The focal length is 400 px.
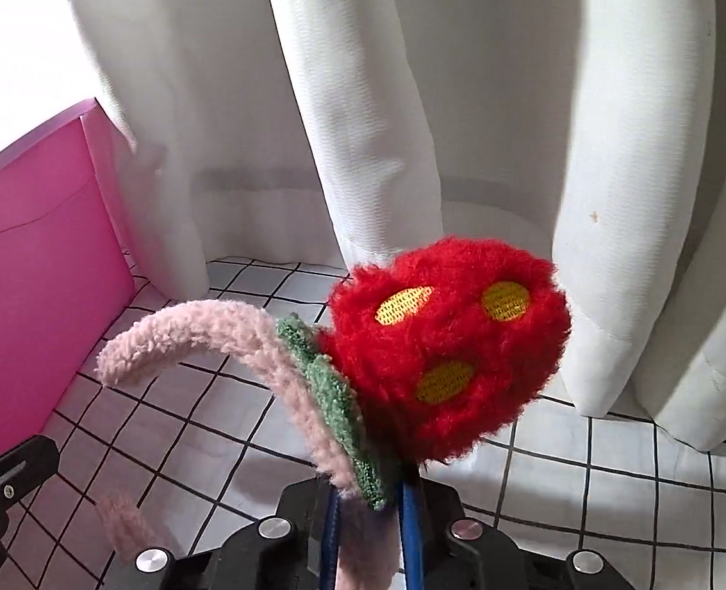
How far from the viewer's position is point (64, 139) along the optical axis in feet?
0.660

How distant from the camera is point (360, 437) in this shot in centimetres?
8.4

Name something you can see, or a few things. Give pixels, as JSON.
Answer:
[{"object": "fluffy pink headband", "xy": [264, 375]}]

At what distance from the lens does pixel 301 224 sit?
1.037 ft

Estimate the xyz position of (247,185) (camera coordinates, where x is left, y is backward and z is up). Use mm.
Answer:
(94, -310, 93)

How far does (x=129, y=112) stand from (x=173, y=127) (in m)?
0.036

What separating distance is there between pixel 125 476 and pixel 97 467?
3.0 cm

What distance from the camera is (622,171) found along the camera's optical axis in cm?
12.4

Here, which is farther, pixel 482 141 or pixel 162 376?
pixel 162 376

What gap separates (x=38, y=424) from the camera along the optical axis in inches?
8.28

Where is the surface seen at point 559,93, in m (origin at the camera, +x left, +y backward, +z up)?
(-0.093, -0.157, 0.102)

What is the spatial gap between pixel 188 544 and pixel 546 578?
0.621 ft

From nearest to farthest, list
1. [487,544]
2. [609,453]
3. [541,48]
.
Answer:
[487,544] < [541,48] < [609,453]

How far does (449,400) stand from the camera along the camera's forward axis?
8.1cm

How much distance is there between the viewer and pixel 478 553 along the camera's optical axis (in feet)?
0.201

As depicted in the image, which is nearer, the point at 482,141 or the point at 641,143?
the point at 641,143

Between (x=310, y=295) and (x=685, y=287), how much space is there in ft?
0.855

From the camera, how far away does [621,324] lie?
157 millimetres
